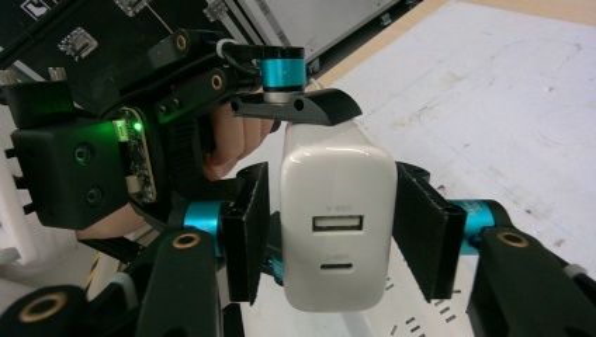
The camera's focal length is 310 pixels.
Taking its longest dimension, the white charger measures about 6.3 centimeters.
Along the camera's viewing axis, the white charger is 9.1 centimeters out.
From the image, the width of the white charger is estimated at 3.4 centimeters.
